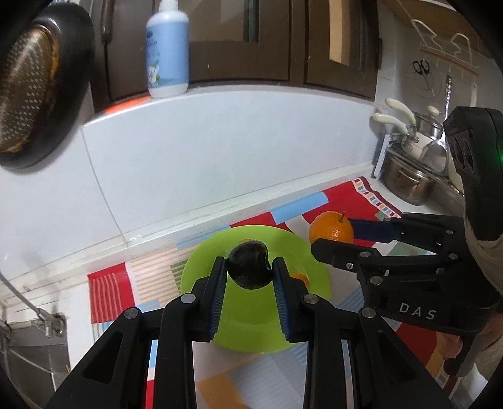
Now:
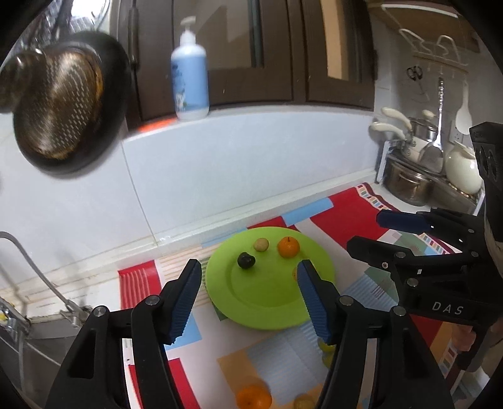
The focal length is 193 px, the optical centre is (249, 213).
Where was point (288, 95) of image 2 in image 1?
[283, 75]
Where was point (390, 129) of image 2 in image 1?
[392, 121]
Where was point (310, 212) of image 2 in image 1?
[302, 208]
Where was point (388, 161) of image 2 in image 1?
[387, 155]
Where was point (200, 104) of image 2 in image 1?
[178, 79]
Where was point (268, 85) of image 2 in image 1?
[261, 62]
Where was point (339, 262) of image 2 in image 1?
[335, 269]
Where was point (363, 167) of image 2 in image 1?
[360, 160]
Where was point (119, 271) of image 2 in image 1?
[89, 275]
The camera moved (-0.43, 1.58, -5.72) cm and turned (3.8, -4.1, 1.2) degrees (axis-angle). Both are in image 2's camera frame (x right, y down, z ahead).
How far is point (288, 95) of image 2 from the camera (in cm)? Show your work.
Match in image 1: (283, 75)
Lens distortion: too large to triangulate
Depth by eye: about 38.3 cm
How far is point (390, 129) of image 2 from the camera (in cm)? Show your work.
Match in image 1: (392, 121)
Lens distortion: too large to triangulate
Depth by eye: about 42.4 cm
